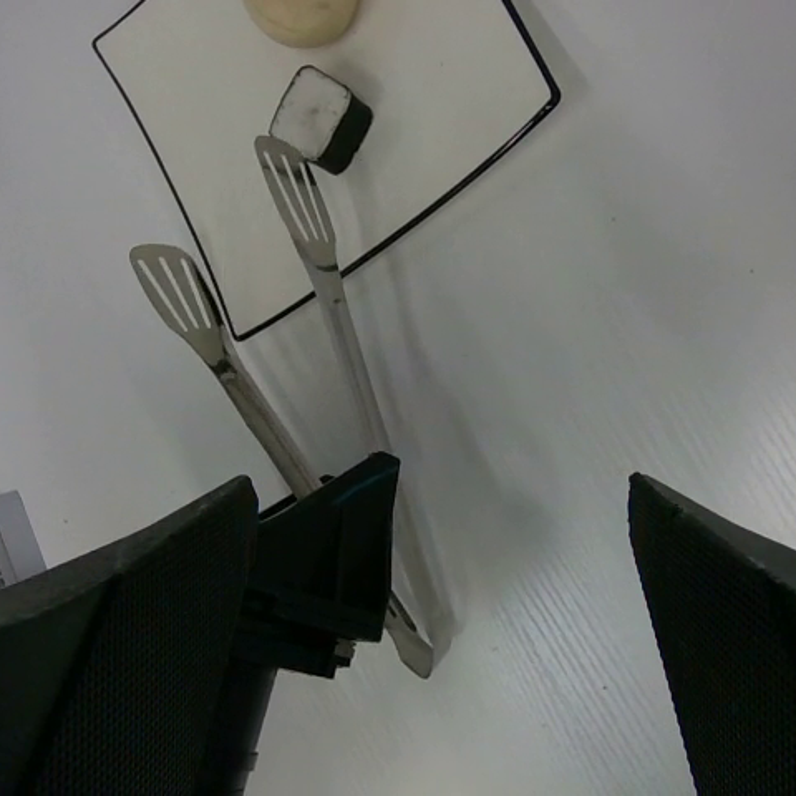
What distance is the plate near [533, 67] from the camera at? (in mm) approximately 306 millimeters
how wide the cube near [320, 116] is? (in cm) approximately 4.6 centimeters
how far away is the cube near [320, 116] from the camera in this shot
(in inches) approximately 12.8 inches
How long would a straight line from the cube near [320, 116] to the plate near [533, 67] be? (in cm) approximately 10.7 centimeters
